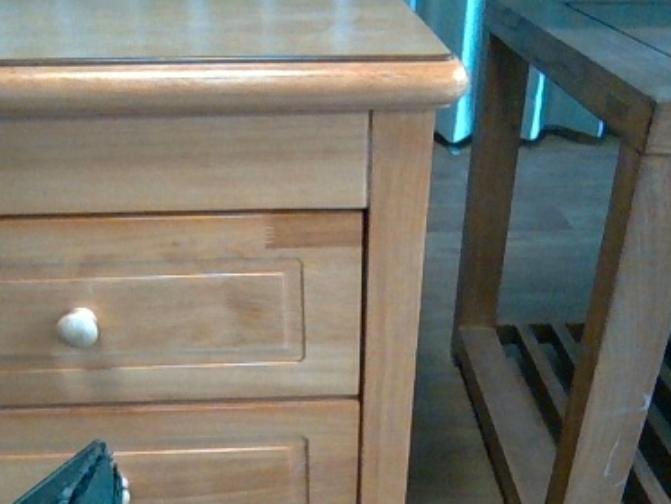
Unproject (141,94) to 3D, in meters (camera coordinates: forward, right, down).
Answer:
(0.387, -0.104, -0.084)

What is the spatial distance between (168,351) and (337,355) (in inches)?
4.56

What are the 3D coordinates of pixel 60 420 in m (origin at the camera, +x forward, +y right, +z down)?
(0.506, -0.198, 0.121)

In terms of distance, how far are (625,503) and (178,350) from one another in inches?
19.95

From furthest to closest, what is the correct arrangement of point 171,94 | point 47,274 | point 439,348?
point 439,348 → point 47,274 → point 171,94

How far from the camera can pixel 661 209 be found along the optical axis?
0.445 metres

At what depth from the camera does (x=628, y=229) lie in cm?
45.0

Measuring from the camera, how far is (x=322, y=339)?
0.488 metres

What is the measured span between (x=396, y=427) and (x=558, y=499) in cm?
16.2

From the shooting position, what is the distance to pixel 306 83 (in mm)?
393

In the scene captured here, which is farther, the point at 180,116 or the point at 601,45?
the point at 601,45

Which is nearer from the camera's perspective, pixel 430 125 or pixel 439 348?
pixel 430 125

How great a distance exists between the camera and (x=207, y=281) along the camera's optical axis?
1.510 ft

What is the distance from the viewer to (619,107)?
1.509 ft

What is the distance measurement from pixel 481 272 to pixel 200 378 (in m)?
0.498

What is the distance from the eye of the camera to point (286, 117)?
410 mm

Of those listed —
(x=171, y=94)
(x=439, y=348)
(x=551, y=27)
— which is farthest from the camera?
(x=439, y=348)

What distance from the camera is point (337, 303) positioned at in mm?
475

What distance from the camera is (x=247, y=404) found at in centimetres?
51.2

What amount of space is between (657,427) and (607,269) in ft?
1.269

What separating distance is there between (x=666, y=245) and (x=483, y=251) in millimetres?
435

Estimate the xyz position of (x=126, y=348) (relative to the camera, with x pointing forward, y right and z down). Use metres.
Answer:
(0.481, -0.141, 0.065)

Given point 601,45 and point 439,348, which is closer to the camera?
point 601,45
